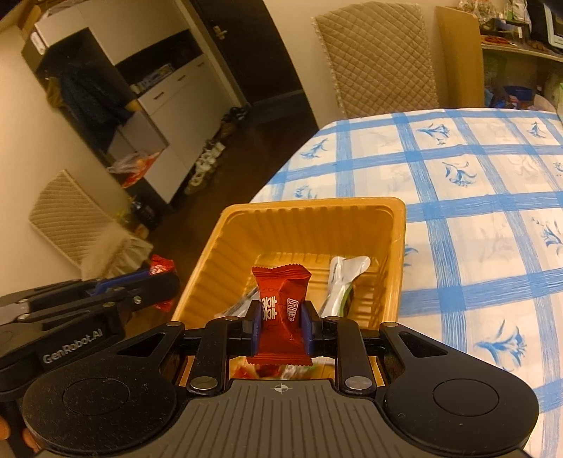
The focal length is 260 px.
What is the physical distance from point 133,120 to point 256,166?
1.095m

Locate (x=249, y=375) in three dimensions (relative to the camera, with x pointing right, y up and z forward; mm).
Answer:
(-32, -135, 246)

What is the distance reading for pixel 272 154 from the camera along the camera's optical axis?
1.970m

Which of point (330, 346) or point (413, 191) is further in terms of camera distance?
point (413, 191)

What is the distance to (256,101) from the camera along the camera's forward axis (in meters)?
2.864

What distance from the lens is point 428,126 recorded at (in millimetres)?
379

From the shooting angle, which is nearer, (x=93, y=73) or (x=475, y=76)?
(x=475, y=76)

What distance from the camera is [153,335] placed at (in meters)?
0.080

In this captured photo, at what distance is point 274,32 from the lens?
2.066 m

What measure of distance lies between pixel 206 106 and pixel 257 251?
8.311 ft

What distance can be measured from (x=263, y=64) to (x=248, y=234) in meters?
2.875

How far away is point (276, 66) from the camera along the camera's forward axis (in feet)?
7.873

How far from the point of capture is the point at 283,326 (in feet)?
0.426

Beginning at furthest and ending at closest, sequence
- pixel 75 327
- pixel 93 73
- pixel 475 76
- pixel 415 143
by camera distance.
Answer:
pixel 93 73, pixel 475 76, pixel 415 143, pixel 75 327

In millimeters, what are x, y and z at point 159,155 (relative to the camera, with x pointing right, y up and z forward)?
(-967, 702, 1851)

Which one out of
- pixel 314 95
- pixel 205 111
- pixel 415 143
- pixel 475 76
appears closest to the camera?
pixel 415 143

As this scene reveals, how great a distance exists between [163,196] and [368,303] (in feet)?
6.500

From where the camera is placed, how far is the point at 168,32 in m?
1.754

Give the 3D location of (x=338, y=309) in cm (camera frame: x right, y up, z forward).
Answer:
(5.3, -6.1, 23.7)

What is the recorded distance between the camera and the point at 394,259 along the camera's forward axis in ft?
0.661

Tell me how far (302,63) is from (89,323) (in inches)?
52.23

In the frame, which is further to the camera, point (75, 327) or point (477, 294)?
point (477, 294)

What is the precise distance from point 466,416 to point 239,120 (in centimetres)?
293.3
